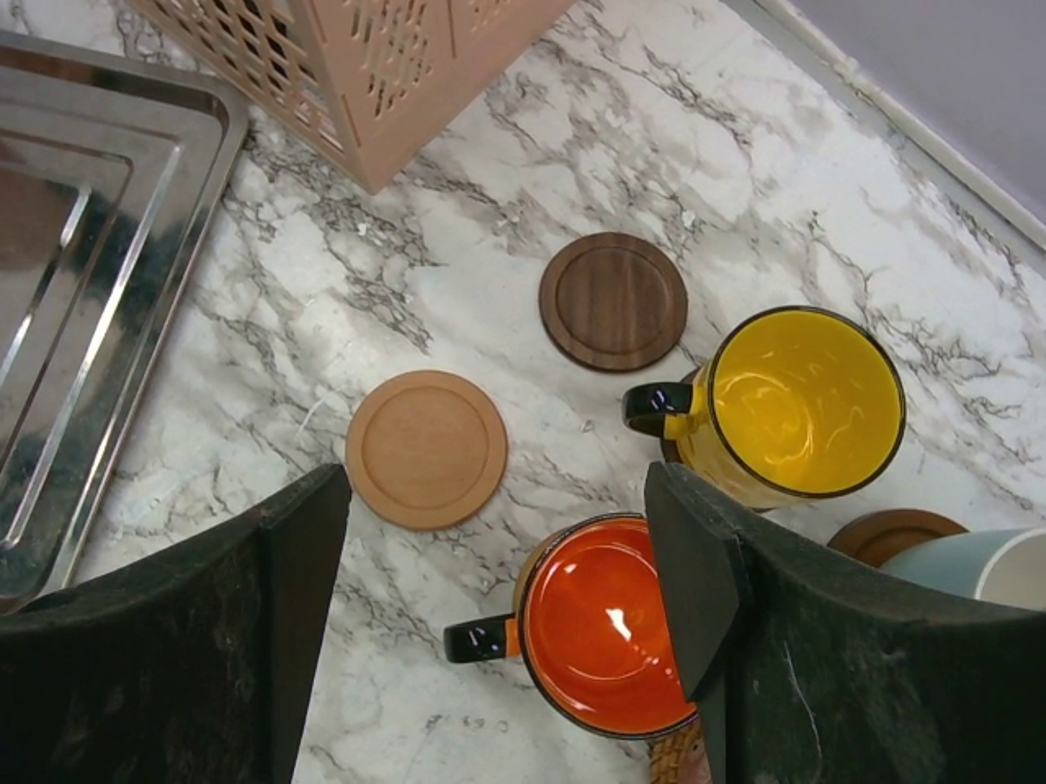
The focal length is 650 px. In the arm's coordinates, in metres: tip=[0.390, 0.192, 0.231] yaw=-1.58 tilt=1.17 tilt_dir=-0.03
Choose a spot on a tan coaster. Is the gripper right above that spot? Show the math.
Tan coaster: pixel (427, 445)
Where the gripper would land: (494, 539)
Offset right in the picture: about -0.037 m
Offset up in the picture: about 0.052 m
Picture right, in the arm's axes = (cos(yaw), sin(yaw)) = (cos(-1.58), sin(-1.58)) = (-0.009, -1.000)
Picture up, in the arm's axes = (-sin(yaw), cos(yaw)) = (1.000, -0.009)
Move = offset right * picture right + offset up * picture up = -0.037 * (-0.009, -1.000) + 0.052 * (1.000, -0.009) = (0.052, 0.037) m
Target = tip + move = (0.390, 0.192) + (0.052, 0.037) = (0.442, 0.229) m
Length of the move = sqrt(0.052^2 + 0.037^2) = 0.064 m
Lined up (within 0.02 m)? 0.064 >= 0.02, so no
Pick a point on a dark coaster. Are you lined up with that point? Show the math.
Dark coaster: pixel (612, 301)
Where the gripper would land: (494, 539)
Offset right in the picture: about 0.071 m
Offset up in the picture: about 0.138 m
Picture right, in the arm's axes = (cos(yaw), sin(yaw)) = (cos(-1.58), sin(-1.58)) = (-0.009, -1.000)
Picture up, in the arm's axes = (-sin(yaw), cos(yaw)) = (1.000, -0.009)
Move = offset right * picture right + offset up * picture up = 0.071 * (-0.009, -1.000) + 0.138 * (1.000, -0.009) = (0.137, -0.072) m
Target = tip + move = (0.390, 0.192) + (0.137, -0.072) = (0.527, 0.120) m
Length of the move = sqrt(0.137^2 + (-0.072)^2) = 0.155 m
Lined up (within 0.02 m)? 0.155 >= 0.02, so no
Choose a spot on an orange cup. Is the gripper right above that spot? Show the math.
Orange cup: pixel (585, 628)
Where the gripper would land: (494, 539)
Offset right in the picture: about 0.047 m
Offset up in the picture: about -0.047 m
Picture right, in the arm's axes = (cos(yaw), sin(yaw)) = (cos(-1.58), sin(-1.58)) = (-0.009, -1.000)
Picture up, in the arm's axes = (-sin(yaw), cos(yaw)) = (1.000, -0.009)
Move = offset right * picture right + offset up * picture up = 0.047 * (-0.009, -1.000) + (-0.047) * (1.000, -0.009) = (-0.047, -0.047) m
Target = tip + move = (0.390, 0.192) + (-0.047, -0.047) = (0.343, 0.145) m
Length of the move = sqrt((-0.047)^2 + (-0.047)^2) = 0.066 m
Lined up (within 0.02 m)? 0.066 >= 0.02, so no
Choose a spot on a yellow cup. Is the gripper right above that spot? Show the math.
Yellow cup: pixel (790, 417)
Where the gripper would land: (494, 539)
Offset right in the picture: about 0.165 m
Offset up in the picture: about 0.063 m
Picture right, in the arm's axes = (cos(yaw), sin(yaw)) = (cos(-1.58), sin(-1.58)) = (-0.009, -1.000)
Picture up, in the arm's axes = (-sin(yaw), cos(yaw)) = (1.000, -0.009)
Move = offset right * picture right + offset up * picture up = 0.165 * (-0.009, -1.000) + 0.063 * (1.000, -0.009) = (0.062, -0.166) m
Target = tip + move = (0.390, 0.192) + (0.062, -0.166) = (0.452, 0.026) m
Length of the move = sqrt(0.062^2 + (-0.166)^2) = 0.177 m
Lined up (within 0.02 m)? 0.177 >= 0.02, so no
